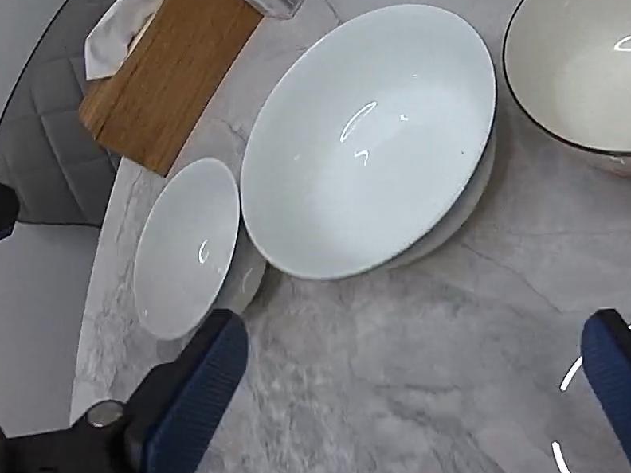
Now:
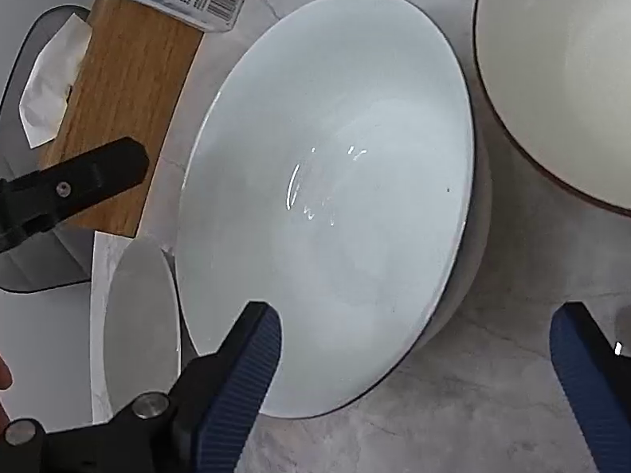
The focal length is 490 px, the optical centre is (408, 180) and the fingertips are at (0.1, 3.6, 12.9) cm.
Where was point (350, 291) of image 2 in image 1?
[377, 217]
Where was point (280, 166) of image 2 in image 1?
[336, 123]
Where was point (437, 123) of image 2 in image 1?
[464, 106]
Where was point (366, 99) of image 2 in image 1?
[411, 84]
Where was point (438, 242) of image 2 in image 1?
[447, 189]
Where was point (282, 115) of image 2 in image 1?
[339, 88]
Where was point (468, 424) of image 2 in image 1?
[452, 321]
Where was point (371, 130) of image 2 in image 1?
[411, 106]
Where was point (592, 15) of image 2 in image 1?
[580, 49]
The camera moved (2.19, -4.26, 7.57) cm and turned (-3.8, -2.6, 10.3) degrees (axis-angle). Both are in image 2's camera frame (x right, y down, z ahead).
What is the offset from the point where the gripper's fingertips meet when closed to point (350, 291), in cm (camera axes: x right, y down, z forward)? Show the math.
In image 1: (377, 217)
Lens distortion: small
Corrected for the turn = (377, 217) rotated by (3.8, 2.6, -10.3) degrees = (403, 187)
Disparity in y = 187 - 291 = -104 px
Pixels from centre = 187 - 180 = 7 px
Depth = (focal length * move down - pixels from centre * move ahead) / disparity = (490 * (-4.26) - 7 * 7.57) / (-104) = (-2087.4 - 52.99) / (-104) = -2140.39 / (-104) = 20.6 cm
Right of the camera = (x - centre x) * depth / focal length = (350 - 408) * 20.6 / 490 = -2.4 cm
Down from the camera = (y - centre y) * depth / focal length = (291 - 180) * 20.6 / 490 = 4.7 cm
Offset = (right, down, depth) - fingertips = (-2.4, 4.7, 20.6) - (0.1, 3.6, 12.9) = (-2.5, 1.1, 7.7) cm
Would the fingertips close on that exact spot? no
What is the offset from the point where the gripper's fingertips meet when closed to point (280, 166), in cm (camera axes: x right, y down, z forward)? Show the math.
In image 1: (336, 123)
Lens distortion: small
Corrected for the turn = (336, 123) rotated by (3.8, 2.6, -10.3) degrees = (346, 102)
Disparity in x = 346 - 280 = 66 px
Pixels from centre = 346 - 408 = -62 px
Depth = (focal length * move right - pixels from centre * move ahead) / disparity = (490 * 2.19 - (-62) * 7.57) / 66 = (1073.1 - (-469.34)) / 66 = 1542.44 / 66 = 23.4 cm
Right of the camera = (x - centre x) * depth / focal length = (280 - 408) * 23.4 / 490 = -6.1 cm
Down from the camera = (y - centre y) * depth / focal length = (166 - 180) * 23.4 / 490 = -0.7 cm
Offset = (right, down, depth) - fingertips = (-6.1, -0.7, 23.4) - (0.1, 3.6, 12.9) = (-6.2, -4.3, 10.5) cm
Would the fingertips close on that exact spot? no
